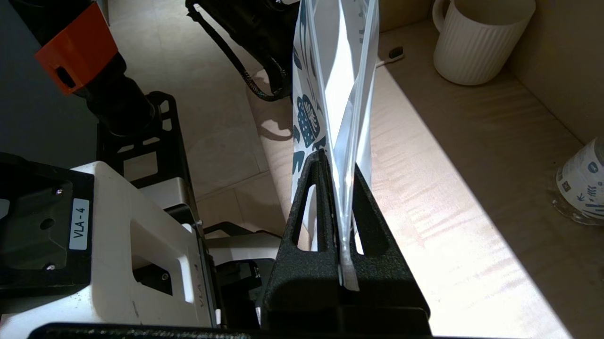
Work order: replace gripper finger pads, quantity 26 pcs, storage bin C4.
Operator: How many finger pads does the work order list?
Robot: 26 pcs
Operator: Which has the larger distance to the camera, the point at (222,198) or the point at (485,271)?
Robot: the point at (222,198)
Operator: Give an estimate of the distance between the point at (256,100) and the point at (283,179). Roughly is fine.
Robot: 15 centimetres
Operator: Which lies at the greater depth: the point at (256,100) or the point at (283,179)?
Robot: the point at (256,100)
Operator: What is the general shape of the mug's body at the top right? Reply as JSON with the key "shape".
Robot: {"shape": "cylindrical"}
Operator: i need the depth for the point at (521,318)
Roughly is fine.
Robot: 27 centimetres
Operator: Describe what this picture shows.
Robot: A black robot gripper holds a white patterned packet or bag above a light wooden surface, with a mug near the top right and other robot parts on the left.
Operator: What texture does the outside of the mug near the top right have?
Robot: Vertical ribs
